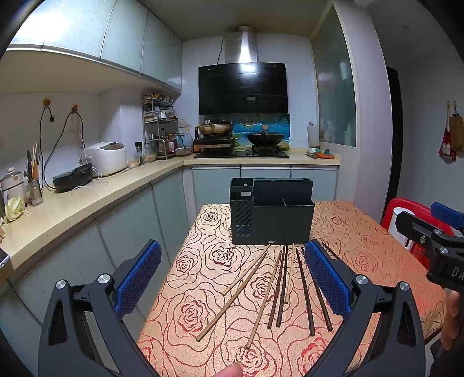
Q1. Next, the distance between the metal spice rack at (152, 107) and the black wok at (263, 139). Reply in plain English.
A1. The vector from the metal spice rack at (152, 107) to the black wok at (263, 139) has a length of 97.3 centimeters.

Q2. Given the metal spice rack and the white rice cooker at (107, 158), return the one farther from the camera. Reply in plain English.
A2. Between the metal spice rack and the white rice cooker at (107, 158), the greater distance from the camera belongs to the metal spice rack.

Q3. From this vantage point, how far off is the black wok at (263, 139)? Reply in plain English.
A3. Relative to the camera, the black wok at (263, 139) sits at a depth of 134.5 centimeters.

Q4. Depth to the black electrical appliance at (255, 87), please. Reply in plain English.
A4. Along the camera's viewing axis, the black electrical appliance at (255, 87) is 146.5 centimeters out.

